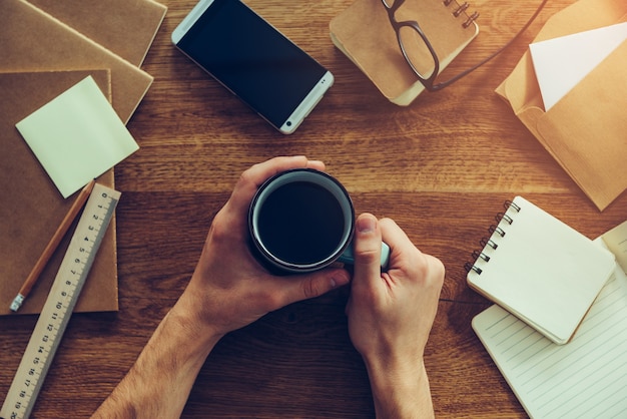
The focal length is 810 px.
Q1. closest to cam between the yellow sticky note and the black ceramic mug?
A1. The black ceramic mug

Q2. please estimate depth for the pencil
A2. 69.7 cm

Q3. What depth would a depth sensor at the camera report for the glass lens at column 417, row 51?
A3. 69.4 cm

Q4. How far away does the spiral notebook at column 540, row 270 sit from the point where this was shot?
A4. 69.3 cm

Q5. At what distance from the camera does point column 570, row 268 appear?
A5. 69.1 cm

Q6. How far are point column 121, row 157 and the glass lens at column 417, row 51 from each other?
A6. 27.3 cm

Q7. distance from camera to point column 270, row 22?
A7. 71.8 cm

